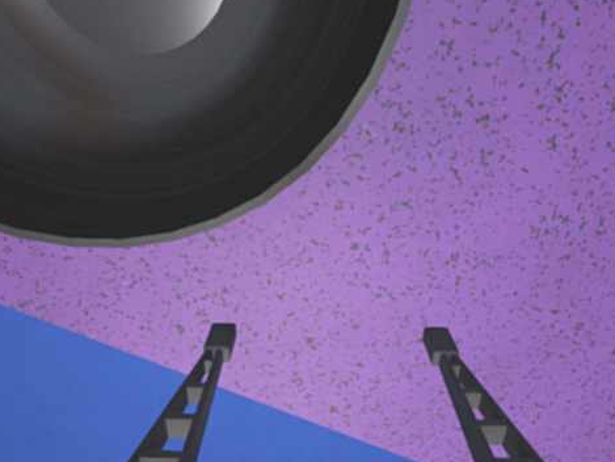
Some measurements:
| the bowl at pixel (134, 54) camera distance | 14.8 centimeters |
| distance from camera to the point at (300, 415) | 24.1 centimeters |
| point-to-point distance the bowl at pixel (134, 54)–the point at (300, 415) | 20.7 centimeters |
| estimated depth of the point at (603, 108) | 16.5 centimeters |
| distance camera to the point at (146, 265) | 19.4 centimeters |
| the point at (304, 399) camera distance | 23.5 centimeters |
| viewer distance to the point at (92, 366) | 133.6 centimeters |
